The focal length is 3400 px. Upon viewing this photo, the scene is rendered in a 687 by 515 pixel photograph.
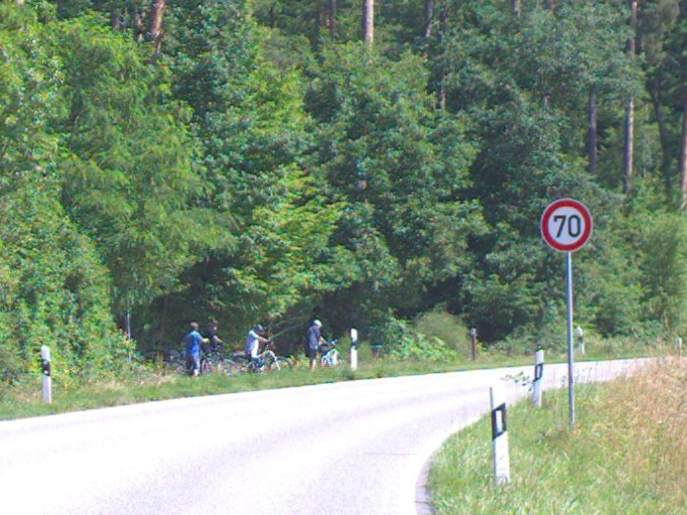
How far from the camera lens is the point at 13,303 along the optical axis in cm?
6476

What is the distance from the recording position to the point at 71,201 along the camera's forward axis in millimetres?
71046

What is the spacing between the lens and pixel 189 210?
79914 millimetres

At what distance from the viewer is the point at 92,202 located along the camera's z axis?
253 ft

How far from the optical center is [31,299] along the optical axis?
6536cm
